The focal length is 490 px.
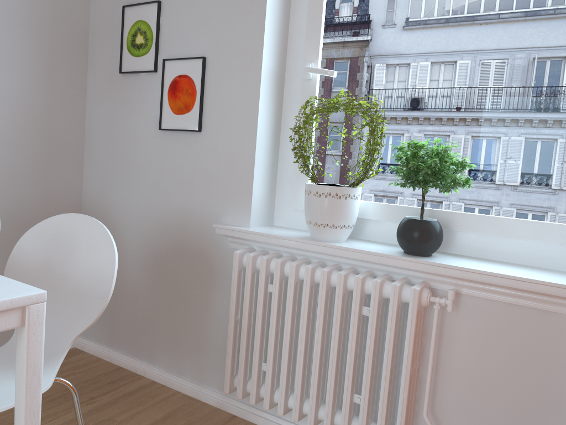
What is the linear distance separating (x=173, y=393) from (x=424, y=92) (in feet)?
5.51

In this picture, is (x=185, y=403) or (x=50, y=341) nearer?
(x=50, y=341)

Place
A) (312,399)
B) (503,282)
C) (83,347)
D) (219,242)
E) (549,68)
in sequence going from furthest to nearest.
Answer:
(83,347) > (219,242) > (312,399) > (549,68) > (503,282)

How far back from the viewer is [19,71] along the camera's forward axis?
226 cm

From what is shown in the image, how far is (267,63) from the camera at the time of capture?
2.01 m

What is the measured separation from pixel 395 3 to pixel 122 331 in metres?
1.96

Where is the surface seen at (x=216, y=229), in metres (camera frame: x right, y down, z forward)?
(-0.22, 0.10, 2.06)

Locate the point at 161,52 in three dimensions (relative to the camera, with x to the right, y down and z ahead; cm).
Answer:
(-49, -72, 227)

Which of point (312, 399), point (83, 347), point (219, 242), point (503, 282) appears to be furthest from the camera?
point (83, 347)

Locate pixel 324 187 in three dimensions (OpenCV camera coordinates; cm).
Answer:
(20, -7, 178)

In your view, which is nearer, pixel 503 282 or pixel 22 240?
pixel 503 282

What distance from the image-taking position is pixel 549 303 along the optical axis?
145 centimetres

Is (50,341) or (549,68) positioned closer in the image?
(50,341)

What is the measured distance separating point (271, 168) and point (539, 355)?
1.20m

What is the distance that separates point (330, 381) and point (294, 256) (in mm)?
475

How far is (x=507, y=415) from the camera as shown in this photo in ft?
5.03

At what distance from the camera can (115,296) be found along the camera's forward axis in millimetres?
2505

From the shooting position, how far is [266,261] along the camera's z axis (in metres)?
1.84

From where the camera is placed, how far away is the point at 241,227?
2022 millimetres

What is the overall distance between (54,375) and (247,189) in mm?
1002

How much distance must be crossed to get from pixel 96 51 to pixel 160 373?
165 centimetres

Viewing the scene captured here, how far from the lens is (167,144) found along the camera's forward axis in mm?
2271

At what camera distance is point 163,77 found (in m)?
2.25
